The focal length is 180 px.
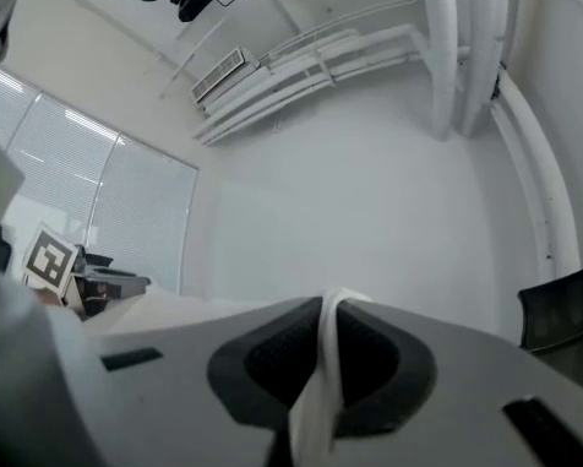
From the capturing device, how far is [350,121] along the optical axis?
56.89 inches

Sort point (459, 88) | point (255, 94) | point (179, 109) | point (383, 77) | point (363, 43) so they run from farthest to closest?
point (179, 109)
point (255, 94)
point (383, 77)
point (363, 43)
point (459, 88)

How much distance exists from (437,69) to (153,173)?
2821 mm

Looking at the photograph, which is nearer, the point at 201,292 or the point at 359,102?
the point at 359,102

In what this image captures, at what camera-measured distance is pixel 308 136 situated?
1724 millimetres

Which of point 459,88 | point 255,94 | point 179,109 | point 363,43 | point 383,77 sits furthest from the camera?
point 179,109

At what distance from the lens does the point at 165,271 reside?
2090 millimetres

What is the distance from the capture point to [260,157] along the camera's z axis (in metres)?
2.108

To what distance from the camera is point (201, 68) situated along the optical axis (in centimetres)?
188.7

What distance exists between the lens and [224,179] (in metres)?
2.462

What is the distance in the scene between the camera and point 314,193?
156.3cm

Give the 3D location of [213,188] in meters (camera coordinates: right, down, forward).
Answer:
(-1.138, -0.626, 2.581)

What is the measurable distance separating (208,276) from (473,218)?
2663 mm

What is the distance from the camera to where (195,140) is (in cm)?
236.7

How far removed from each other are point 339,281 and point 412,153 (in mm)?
1102

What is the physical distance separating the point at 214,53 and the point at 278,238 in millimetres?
2476

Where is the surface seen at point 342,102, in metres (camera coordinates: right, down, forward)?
(0.484, -1.331, 1.539)

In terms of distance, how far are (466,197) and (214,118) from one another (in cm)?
265.0

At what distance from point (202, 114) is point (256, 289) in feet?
8.569

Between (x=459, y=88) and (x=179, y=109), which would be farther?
(x=179, y=109)

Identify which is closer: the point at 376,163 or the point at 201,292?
the point at 376,163

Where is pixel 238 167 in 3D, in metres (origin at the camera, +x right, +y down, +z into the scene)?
(-0.723, -0.851, 2.335)

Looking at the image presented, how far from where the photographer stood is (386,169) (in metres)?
1.207
